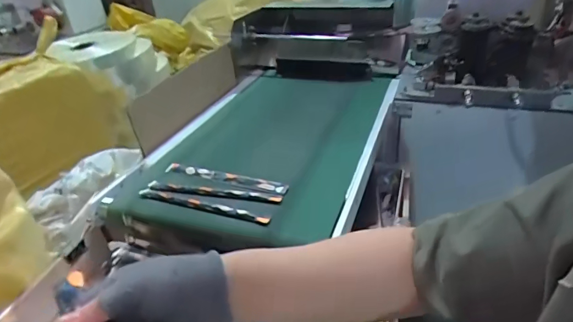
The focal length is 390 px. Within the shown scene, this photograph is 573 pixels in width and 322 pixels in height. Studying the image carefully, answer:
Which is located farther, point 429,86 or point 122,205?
point 429,86

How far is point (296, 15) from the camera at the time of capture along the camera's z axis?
1.097 m

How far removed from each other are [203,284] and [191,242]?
1.034ft

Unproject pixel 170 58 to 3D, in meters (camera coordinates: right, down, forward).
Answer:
(-0.546, -0.484, 1.855)

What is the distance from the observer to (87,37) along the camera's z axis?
1.505 m

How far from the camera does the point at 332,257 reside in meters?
0.353

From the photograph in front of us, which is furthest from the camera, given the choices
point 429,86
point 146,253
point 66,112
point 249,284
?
point 66,112

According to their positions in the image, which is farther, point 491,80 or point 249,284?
point 491,80

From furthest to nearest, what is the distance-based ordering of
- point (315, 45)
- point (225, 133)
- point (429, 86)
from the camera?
point (225, 133) > point (315, 45) > point (429, 86)

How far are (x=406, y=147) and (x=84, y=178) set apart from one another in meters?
0.803

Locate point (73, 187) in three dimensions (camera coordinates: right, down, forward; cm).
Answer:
(-53.8, 6.8, 99.5)

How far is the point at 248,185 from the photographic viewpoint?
0.664 meters

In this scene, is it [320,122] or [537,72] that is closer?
[537,72]

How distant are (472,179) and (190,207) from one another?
0.644 metres

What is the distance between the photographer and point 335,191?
1.563 m

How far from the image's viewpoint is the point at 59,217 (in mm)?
954

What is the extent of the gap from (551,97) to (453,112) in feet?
0.642

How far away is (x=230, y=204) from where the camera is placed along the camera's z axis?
63.0 centimetres

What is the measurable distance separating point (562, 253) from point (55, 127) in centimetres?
194.3

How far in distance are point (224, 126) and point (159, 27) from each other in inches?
37.99

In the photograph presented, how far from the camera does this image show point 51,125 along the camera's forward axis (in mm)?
1724

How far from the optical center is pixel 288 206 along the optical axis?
634 mm

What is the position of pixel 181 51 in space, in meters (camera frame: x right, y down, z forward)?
(-0.587, -0.612, 2.192)
